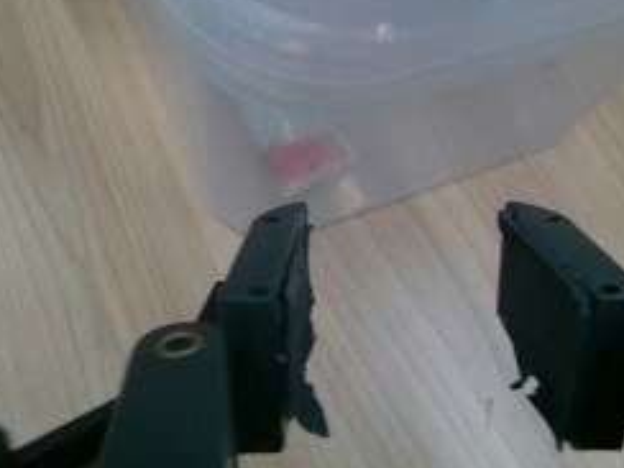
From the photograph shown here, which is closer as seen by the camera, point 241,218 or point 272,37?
point 272,37

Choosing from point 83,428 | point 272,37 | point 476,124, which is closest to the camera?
point 83,428

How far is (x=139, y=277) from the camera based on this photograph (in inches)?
7.48

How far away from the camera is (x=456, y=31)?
11.8cm

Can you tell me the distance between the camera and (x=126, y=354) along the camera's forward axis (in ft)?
0.595

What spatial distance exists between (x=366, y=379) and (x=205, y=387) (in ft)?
0.436

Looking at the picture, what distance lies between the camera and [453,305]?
0.667 ft

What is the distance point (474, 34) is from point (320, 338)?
11.2 cm

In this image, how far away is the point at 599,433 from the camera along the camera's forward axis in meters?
0.075

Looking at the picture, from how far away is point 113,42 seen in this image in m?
0.221

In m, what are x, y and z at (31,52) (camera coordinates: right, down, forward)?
(-0.104, -0.068, 0.214)

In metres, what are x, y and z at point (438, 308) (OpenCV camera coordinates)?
(0.047, 0.027, 0.202)

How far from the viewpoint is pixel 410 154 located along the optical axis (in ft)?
0.609

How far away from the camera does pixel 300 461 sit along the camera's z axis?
177 mm

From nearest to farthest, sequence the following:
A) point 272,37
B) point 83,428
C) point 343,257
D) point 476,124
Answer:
point 83,428, point 272,37, point 476,124, point 343,257

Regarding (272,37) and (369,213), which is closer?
(272,37)

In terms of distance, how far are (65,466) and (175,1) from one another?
84 mm

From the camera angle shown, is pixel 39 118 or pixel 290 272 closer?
pixel 290 272

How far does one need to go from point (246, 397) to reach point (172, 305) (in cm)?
11.8

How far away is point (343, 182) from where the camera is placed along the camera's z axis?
0.610 feet

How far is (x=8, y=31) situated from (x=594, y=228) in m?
0.246

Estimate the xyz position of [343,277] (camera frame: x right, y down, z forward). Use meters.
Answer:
(0.012, 0.015, 0.201)

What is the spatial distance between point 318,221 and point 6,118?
115 millimetres
